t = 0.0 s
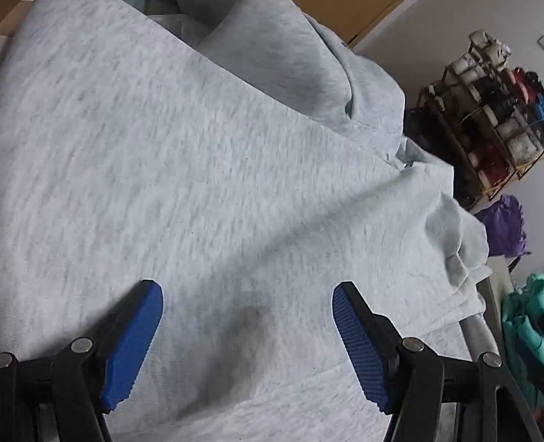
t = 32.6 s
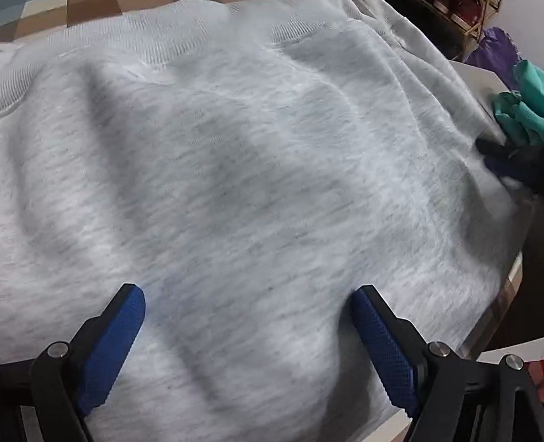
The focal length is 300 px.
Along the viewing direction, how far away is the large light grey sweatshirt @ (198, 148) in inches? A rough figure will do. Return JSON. {"estimate_in": 5}
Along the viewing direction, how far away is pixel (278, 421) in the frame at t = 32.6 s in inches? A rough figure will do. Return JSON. {"estimate_in": 4}
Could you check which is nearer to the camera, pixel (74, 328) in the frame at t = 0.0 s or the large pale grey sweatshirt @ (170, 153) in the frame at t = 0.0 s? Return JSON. {"estimate": "pixel (74, 328) in the frame at t = 0.0 s"}
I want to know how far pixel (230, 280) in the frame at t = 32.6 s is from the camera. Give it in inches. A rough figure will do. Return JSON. {"estimate_in": 5}
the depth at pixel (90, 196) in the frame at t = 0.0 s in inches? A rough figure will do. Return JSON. {"estimate_in": 4}
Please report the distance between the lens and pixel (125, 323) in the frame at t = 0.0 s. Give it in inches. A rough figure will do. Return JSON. {"estimate_in": 3}
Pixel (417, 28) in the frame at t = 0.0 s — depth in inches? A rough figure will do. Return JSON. {"estimate_in": 62}
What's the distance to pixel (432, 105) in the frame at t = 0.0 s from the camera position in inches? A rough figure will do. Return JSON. {"estimate_in": 50}
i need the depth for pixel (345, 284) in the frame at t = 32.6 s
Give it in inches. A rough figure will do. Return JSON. {"estimate_in": 5}
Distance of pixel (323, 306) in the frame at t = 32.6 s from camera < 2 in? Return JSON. {"estimate": false}
